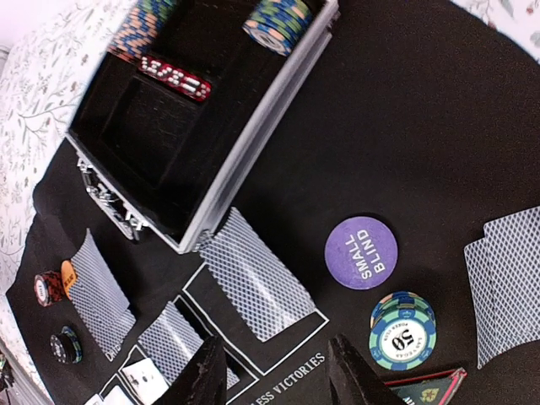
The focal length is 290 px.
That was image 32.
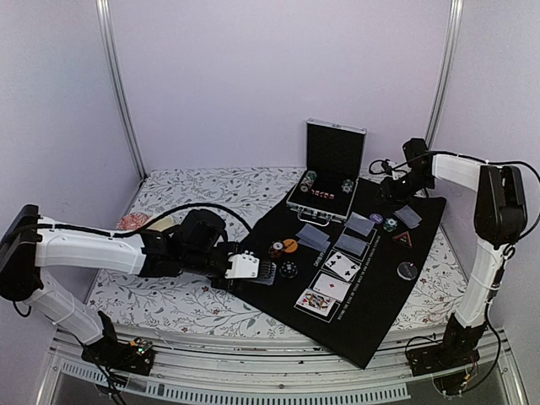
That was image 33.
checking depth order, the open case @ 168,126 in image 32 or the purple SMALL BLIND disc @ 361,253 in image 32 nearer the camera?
the purple SMALL BLIND disc

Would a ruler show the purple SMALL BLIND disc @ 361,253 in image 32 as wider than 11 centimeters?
no

